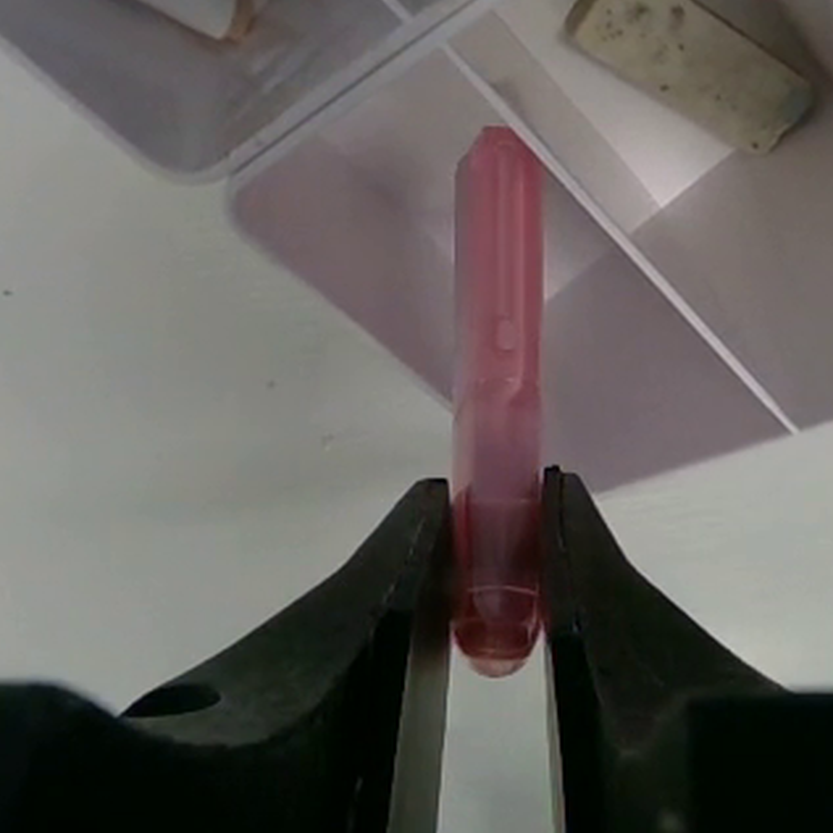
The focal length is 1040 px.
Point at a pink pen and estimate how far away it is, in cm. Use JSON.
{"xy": [497, 182], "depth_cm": 13.1}
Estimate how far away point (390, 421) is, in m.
0.28
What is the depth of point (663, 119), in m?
0.24
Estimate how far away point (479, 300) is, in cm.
13.3
